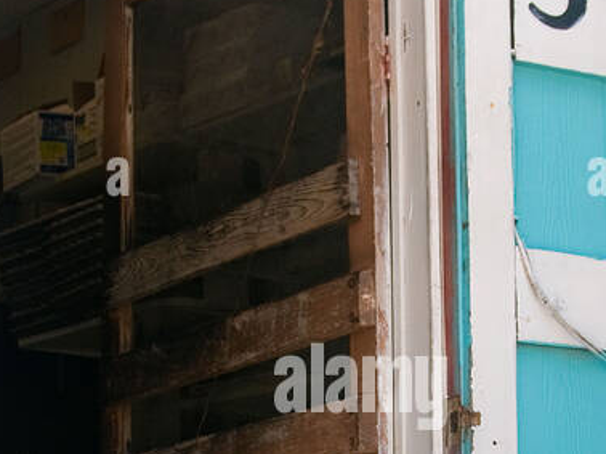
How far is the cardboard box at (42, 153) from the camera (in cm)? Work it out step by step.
Edges: (70, 109), (4, 188)
Physical size ≈ 36.2 cm
Size in the image = √((70 − 4)² + (188 − 109)²) = 103 px
Focal length ≈ 1920 px
Distance = focal length × physical size ÷ size in the image = 1920 × 36.2 ÷ 103 = 674.8 cm
